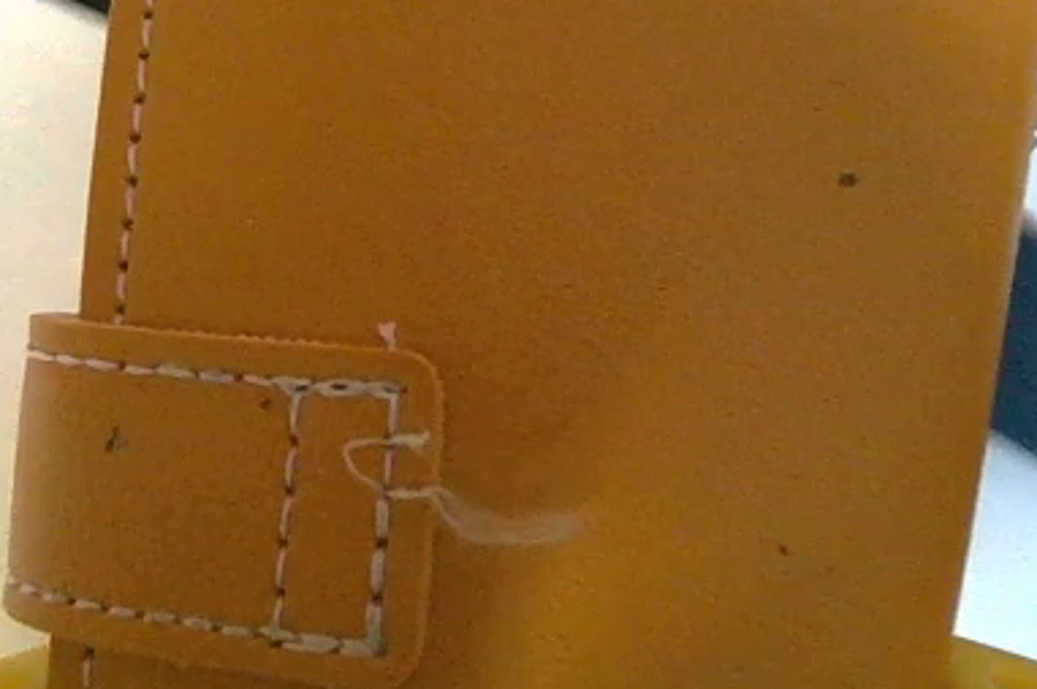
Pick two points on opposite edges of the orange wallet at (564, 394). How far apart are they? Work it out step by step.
True size ≈ 6.5 cm
Edges: (30, 324), (980, 450)
Apparent size = √((980 − 30)² + (450 − 324)²) = 958 px
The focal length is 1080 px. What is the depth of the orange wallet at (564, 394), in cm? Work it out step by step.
Depth = focal length × true size / apparent size = 1080 × 6.5 / 958 = 7.3 cm
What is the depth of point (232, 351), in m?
0.070
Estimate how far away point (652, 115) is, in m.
0.071
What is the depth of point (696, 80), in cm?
7.0
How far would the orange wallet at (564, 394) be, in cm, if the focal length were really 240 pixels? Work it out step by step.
Depth = focal length × true size / apparent size = 240 × 6.5 / 958 = 1.6 cm
